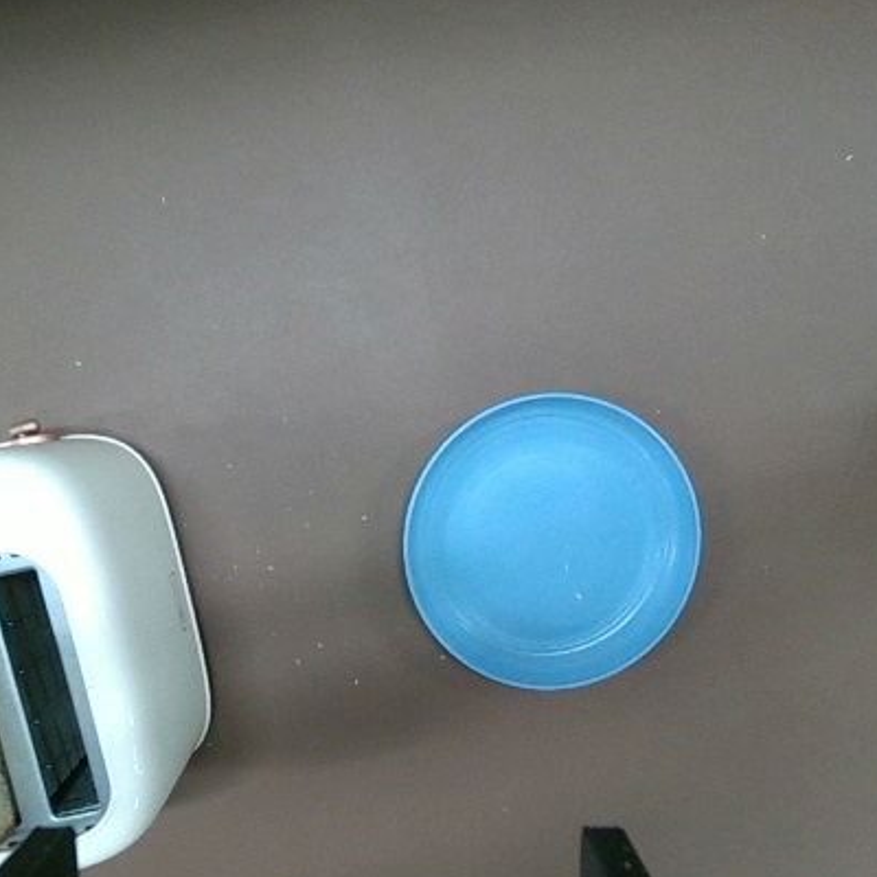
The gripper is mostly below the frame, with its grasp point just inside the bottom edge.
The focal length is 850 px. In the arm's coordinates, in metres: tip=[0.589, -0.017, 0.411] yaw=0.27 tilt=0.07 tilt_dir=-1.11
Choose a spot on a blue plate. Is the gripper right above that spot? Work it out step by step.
Blue plate: pixel (555, 538)
Spot straight below the gripper: (363, 519)
Offset right in the picture ≈ 0.131 m
Offset up in the picture ≈ -0.015 m
Picture right, in the arm's axes = (cos(yaw), sin(yaw)) = (cos(0.27), sin(0.27)) = (0.964, 0.267)
Picture up, in the arm's axes = (-sin(yaw), cos(yaw)) = (-0.267, 0.964)
Move = offset right · picture right + offset up · picture up = 0.131 · (0.964, 0.267) + (-0.015) · (-0.267, 0.964) = (0.130, 0.021) m
Target = tip + move = (0.589, -0.017) + (0.130, 0.021) = (0.719, 0.004) m
Distance to move = √(0.130² + 0.021²) = 0.132 m
Lined up (within 0.02 m)? 0.132 ≥ 0.02, so no
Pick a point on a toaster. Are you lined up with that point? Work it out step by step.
Toaster: pixel (119, 582)
Spot straight below the gripper: (363, 519)
Offset right in the picture ≈ -0.125 m
Offset up in the picture ≈ -0.008 m
Picture right, in the arm's axes = (cos(yaw), sin(yaw)) = (cos(0.27), sin(0.27)) = (0.964, 0.267)
Picture up, in the arm's axes = (-sin(yaw), cos(yaw)) = (-0.267, 0.964)
Move = offset right · picture right + offset up · picture up = -0.125 · (0.964, 0.267) + (-0.008) · (-0.267, 0.964) = (-0.118, -0.041) m
Target = tip + move = (0.589, -0.017) + (-0.118, -0.041) = (0.471, -0.058) m
Distance to move = √((-0.118)² + (-0.041)²) = 0.125 m
Lined up (within 0.02 m)? 0.125 ≥ 0.02, so no
